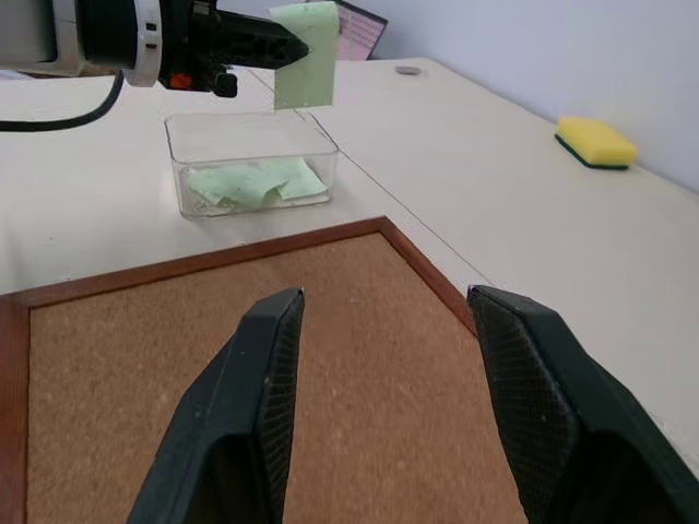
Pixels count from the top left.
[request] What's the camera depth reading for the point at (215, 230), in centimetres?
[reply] approx. 36.6 cm
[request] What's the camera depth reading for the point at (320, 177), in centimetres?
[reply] approx. 42.0 cm
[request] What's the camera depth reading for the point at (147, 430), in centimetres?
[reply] approx. 21.6 cm
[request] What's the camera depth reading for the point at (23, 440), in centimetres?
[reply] approx. 20.4 cm
